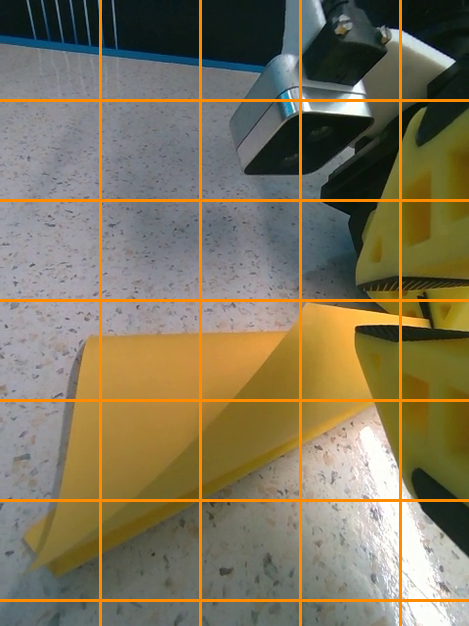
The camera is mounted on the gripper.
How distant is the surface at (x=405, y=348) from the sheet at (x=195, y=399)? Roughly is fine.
8 centimetres or so.
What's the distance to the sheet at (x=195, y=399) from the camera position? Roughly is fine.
Looks like 13 centimetres.
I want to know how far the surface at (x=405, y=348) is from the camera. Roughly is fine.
Close to 7 centimetres.
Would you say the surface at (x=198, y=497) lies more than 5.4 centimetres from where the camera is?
yes
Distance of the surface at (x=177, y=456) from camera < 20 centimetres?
yes
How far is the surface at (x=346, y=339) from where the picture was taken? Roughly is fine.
Estimated at 16 centimetres.
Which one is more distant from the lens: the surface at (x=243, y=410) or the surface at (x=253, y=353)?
Looks like the surface at (x=253, y=353).
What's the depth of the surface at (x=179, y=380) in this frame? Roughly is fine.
Close to 14 centimetres.
